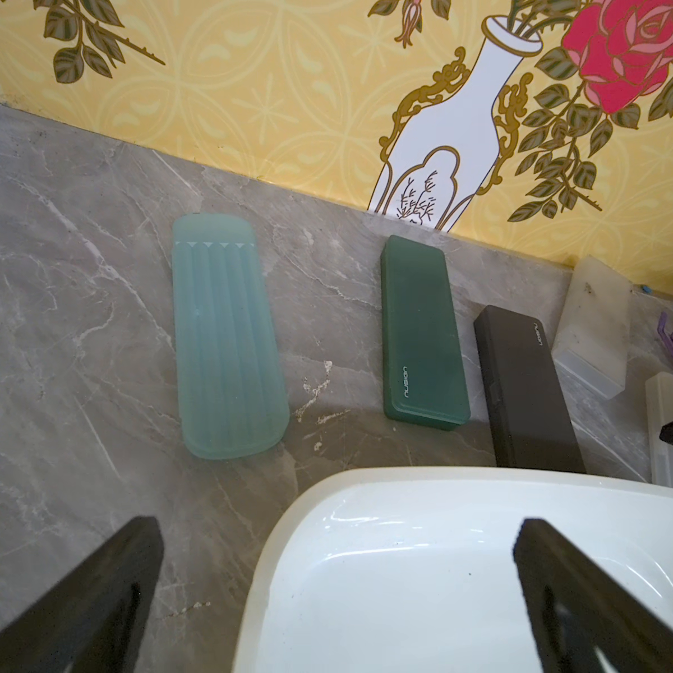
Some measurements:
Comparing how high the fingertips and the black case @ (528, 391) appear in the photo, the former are lower.
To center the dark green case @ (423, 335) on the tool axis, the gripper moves 3.3 inches to the right and 3.0 inches down.
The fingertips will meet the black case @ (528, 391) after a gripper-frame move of 7.1 inches to the right, 4.7 inches down and 8.8 inches forward.
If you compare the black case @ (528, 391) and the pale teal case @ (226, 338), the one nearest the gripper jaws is the pale teal case.
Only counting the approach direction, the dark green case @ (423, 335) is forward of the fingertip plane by 9.7 inches.
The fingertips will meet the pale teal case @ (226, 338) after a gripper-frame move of 3.4 inches to the left, 2.4 inches down and 8.3 inches forward.
